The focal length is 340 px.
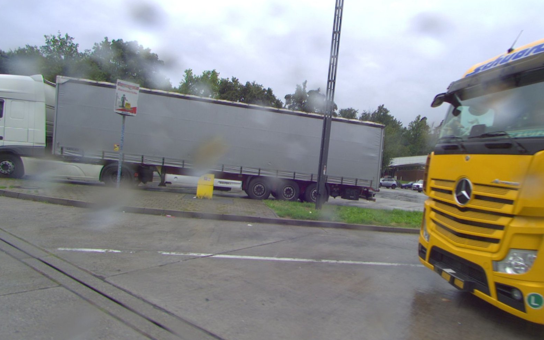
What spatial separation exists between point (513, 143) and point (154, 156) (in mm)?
12881

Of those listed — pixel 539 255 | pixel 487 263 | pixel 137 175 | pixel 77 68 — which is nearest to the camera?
pixel 539 255

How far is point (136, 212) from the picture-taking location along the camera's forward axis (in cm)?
917

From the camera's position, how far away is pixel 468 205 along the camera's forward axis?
4294 millimetres

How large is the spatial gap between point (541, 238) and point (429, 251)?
6.13 ft

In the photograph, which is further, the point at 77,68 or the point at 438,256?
the point at 77,68

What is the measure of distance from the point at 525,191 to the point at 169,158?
42.1ft

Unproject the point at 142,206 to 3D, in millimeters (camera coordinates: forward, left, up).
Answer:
(9461, 3454, -942)

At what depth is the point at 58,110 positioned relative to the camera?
1375cm

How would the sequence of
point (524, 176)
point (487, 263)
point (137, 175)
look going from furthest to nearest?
1. point (137, 175)
2. point (487, 263)
3. point (524, 176)

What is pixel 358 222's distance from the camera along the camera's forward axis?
33.0 ft

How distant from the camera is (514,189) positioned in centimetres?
371

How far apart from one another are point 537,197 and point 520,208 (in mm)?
222

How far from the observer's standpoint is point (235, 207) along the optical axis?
10592 millimetres

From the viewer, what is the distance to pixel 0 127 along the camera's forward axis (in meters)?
13.5

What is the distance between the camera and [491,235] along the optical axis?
3.91 meters

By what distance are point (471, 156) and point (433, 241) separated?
1.42 meters

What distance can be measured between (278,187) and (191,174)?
3.80m

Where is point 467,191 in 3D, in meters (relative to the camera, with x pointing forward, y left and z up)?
(4.37, -2.60, -0.28)

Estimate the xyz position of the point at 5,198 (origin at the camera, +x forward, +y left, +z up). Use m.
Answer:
(9.77, 7.13, -0.75)

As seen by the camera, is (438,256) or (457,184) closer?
(457,184)

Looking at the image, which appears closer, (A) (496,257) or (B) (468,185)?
(A) (496,257)

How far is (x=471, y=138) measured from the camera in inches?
181
